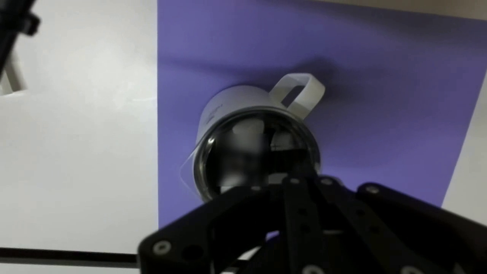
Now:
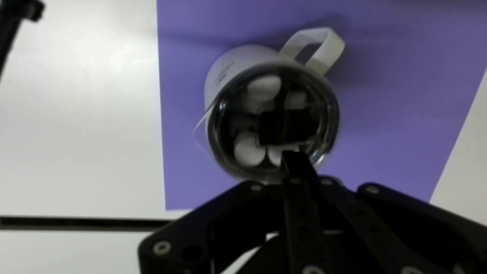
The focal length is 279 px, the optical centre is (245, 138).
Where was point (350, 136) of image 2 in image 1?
[344, 172]
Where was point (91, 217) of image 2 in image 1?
[86, 250]
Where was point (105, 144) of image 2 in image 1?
[104, 177]
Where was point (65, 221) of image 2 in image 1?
[60, 253]
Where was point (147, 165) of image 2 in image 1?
[142, 199]
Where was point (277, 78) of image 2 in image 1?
[261, 121]
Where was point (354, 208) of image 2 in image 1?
on the gripper
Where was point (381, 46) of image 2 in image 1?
[369, 86]
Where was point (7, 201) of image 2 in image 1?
[6, 233]
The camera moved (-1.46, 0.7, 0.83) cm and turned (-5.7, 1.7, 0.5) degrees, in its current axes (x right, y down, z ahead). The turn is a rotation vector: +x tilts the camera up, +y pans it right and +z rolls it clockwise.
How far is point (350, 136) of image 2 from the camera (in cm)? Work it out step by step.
Match in image 1: (344, 172)
Lens distortion: small
Corrected for the turn = (344, 172) rotated by (5.7, -1.7, -0.5) degrees = (334, 143)
Disparity in x = 334 − 350 = -16 px
Pixels from centre = 334 − 245 = 89 px
Depth = (focal length × move right − pixels from centre × move ahead) ÷ disparity = (279 × (-1.46) − 89 × 0.83) ÷ (-16) = (-407.34 − 73.87) ÷ (-16) = -481.21 ÷ (-16) = 30.1 cm
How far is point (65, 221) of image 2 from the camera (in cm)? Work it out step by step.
Match in image 1: (60, 253)
Lens distortion: small
Corrected for the turn = (60, 253) rotated by (5.7, -1.7, -0.5) degrees = (56, 225)
Disparity in x = 56 − 65 = -9 px, too small to triangulate
Depth ≈ 29.7 cm
